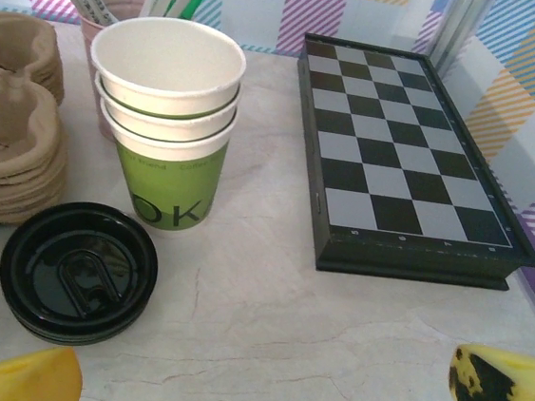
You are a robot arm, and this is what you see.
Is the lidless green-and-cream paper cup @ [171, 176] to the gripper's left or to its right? left
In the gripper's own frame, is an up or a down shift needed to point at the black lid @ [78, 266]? down
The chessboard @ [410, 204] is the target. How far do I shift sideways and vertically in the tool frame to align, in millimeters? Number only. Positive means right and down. 130, 56
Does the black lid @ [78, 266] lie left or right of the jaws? left
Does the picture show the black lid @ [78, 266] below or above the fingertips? above
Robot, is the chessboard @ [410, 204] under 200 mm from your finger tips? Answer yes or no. no
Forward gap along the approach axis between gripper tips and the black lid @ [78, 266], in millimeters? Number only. 143
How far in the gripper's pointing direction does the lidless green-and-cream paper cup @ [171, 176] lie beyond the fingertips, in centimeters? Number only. 16.4
